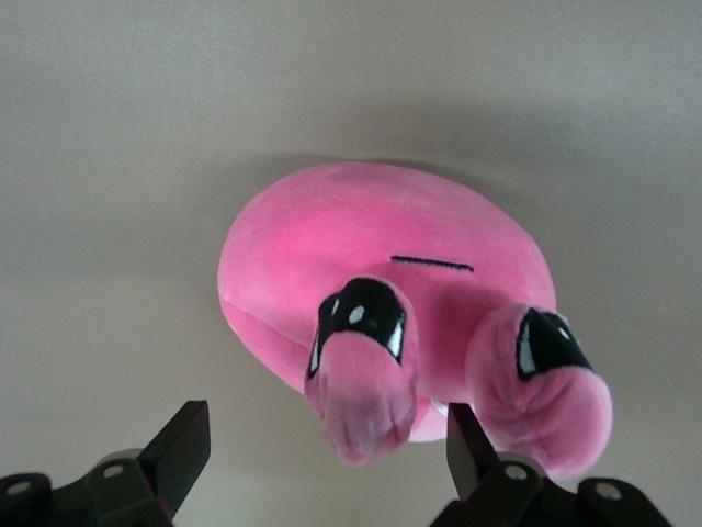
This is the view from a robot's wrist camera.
Lateral offset direction of the pink toy at (378,284) relative to the TCP: left or right?
(A) left
(B) right
Answer: B
At what distance from the camera does the pink toy at (378,284) appear?
(A) 27 cm
(B) 46 cm
(C) 15 cm
Answer: C
To aim straight at the pink toy at (378,284), how far up or down in the tool frame should the gripper travel?
(A) 6 cm up
(B) 6 cm down
Answer: A
